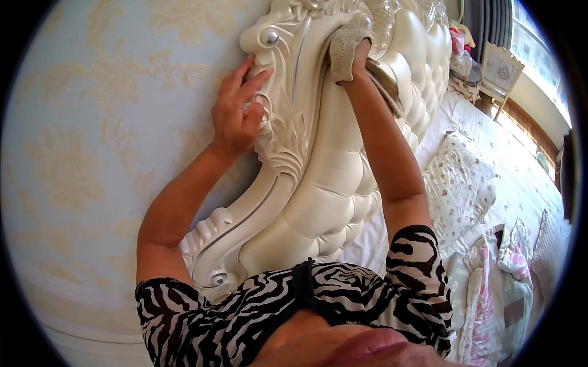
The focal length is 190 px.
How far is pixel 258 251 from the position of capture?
43.6 centimetres

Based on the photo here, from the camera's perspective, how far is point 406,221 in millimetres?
239

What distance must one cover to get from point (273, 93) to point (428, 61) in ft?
2.257

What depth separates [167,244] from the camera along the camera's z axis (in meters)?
0.262

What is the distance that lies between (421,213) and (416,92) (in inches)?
19.90

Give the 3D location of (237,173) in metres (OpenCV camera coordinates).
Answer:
(-0.115, -0.010, 0.417)

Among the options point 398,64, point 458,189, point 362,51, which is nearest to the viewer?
point 362,51

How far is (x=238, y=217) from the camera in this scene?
0.370 meters

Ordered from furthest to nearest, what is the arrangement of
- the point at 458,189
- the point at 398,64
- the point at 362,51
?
the point at 458,189, the point at 398,64, the point at 362,51

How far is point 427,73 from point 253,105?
0.731 m

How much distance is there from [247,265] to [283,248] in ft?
0.355

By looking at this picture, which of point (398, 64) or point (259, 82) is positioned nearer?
point (259, 82)

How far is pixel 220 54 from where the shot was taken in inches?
9.49

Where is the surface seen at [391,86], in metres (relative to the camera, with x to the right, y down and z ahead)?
(0.214, -0.189, 0.315)

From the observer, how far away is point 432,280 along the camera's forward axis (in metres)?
0.151

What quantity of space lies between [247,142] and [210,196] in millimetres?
205

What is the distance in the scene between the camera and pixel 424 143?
951 millimetres

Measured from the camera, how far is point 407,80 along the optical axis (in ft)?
1.458

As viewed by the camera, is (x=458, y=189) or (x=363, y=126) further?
(x=458, y=189)

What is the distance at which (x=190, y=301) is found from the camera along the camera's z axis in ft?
0.682

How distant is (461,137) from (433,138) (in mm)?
220

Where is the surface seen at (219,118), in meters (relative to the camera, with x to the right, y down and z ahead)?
(-0.098, -0.085, 0.251)
